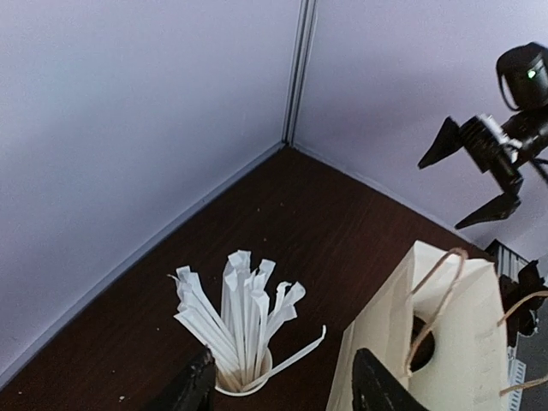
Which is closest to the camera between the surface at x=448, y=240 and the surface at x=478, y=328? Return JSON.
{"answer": "surface at x=478, y=328"}

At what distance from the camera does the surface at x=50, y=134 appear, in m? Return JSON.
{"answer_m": 0.29}

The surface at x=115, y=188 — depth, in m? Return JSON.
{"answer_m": 0.44}

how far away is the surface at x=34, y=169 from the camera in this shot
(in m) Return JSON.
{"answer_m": 0.29}

